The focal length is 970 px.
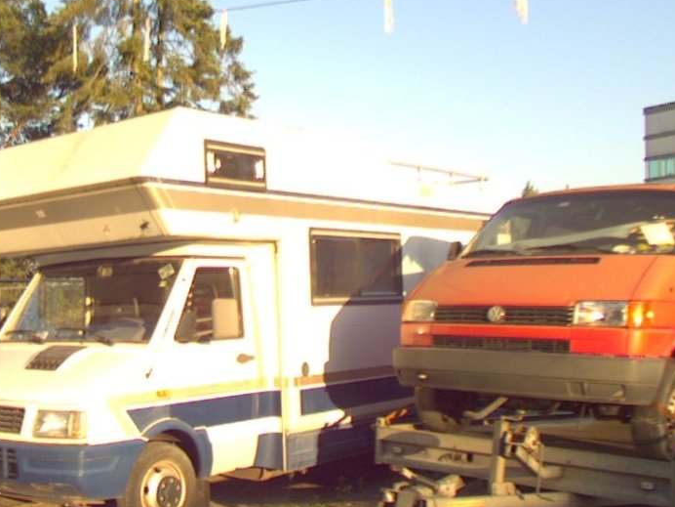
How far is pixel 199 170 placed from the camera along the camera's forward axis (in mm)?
6789

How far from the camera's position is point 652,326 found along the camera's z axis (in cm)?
636

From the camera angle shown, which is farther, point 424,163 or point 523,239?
point 424,163

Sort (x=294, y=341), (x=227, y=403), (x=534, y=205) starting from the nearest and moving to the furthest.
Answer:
(x=227, y=403) → (x=294, y=341) → (x=534, y=205)

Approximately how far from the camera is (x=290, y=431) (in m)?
7.60

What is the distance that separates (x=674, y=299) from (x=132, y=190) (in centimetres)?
345

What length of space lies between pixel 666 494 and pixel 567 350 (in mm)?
989

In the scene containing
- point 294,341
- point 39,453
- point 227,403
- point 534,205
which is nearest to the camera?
point 39,453

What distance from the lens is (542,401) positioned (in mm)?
6977

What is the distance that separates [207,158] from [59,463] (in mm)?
2290

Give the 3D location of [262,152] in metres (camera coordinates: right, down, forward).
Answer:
(-0.57, -0.73, 7.41)

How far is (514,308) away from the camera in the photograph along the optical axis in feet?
21.9

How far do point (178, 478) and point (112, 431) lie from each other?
0.72 meters

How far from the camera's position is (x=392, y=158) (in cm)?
929

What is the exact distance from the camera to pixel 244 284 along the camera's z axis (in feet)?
25.6

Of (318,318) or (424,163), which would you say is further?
(424,163)

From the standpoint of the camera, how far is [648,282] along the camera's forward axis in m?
6.50

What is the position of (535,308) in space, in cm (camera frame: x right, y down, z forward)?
(122, 35, 661)

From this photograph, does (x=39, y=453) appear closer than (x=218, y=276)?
Yes

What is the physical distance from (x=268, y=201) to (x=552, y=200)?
221cm

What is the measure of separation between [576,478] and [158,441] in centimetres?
274

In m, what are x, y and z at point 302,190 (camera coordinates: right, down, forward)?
(-0.29, -0.49, 7.88)

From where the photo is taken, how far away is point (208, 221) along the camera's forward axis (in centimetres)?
681
